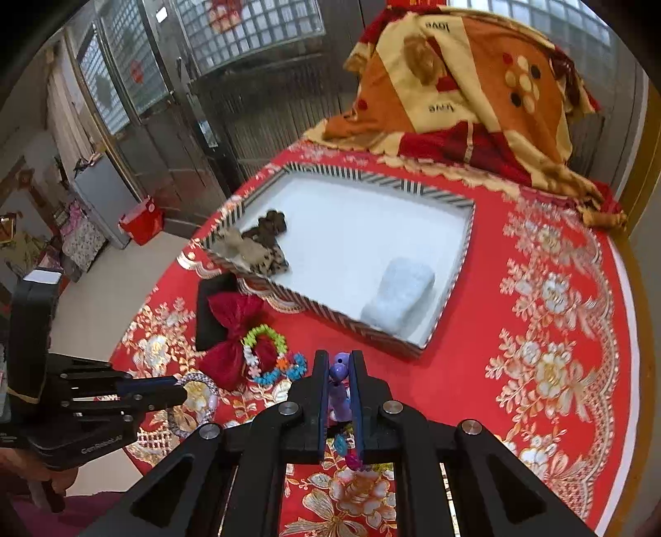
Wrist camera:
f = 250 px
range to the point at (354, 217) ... 13.9 inches.
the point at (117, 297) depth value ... 63.8 inches.
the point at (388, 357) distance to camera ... 9.5 inches.
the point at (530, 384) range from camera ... 7.6 inches.
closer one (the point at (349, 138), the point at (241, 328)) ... The point at (241, 328).
